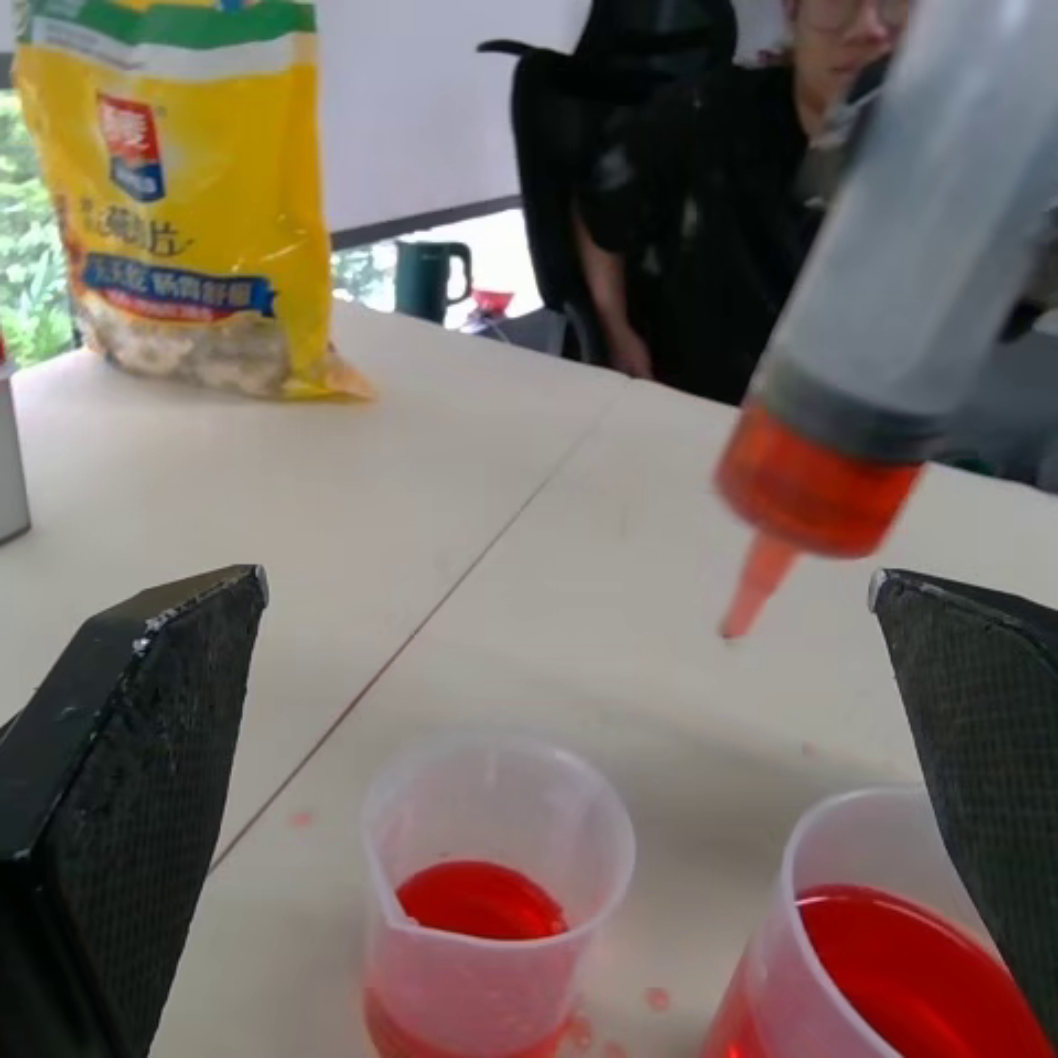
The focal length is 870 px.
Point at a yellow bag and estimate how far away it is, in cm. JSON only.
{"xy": [168, 109], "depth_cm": 50.3}
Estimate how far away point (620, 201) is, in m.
1.063
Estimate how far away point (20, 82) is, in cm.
56.6
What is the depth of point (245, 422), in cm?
60.1
